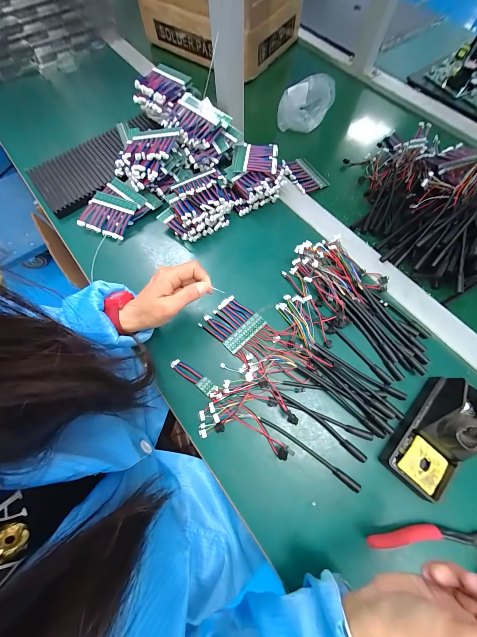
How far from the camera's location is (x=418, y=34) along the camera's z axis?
76.5 centimetres

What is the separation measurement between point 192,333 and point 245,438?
182 millimetres

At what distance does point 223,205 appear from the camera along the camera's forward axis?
45.3cm

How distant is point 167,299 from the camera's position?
1.002 feet

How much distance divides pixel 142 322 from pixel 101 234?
0.888ft

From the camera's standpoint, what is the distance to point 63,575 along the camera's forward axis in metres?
0.138

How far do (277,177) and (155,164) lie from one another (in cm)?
23.0

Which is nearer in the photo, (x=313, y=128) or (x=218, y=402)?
(x=218, y=402)

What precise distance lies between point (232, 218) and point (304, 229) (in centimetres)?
14.3

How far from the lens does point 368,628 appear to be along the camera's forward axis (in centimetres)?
20.1

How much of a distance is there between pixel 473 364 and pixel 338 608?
1.189ft

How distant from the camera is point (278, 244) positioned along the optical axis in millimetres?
456

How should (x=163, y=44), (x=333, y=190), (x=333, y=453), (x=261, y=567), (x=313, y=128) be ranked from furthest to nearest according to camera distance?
(x=163, y=44) > (x=313, y=128) > (x=333, y=190) > (x=261, y=567) > (x=333, y=453)

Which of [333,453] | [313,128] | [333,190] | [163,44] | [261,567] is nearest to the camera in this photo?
[333,453]

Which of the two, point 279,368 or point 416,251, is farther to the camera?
point 416,251

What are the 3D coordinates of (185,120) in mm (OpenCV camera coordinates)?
(-102, -384, 469)

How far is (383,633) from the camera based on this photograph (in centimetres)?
19.5

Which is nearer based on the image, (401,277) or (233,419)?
(233,419)

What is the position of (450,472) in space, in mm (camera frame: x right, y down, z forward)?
(272, 198, 310)

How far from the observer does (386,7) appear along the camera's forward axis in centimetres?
57.1

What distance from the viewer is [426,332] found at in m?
0.384

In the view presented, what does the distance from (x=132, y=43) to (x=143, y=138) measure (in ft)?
1.809

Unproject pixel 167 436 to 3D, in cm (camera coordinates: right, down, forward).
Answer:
(-14.1, 23.4, 47.8)
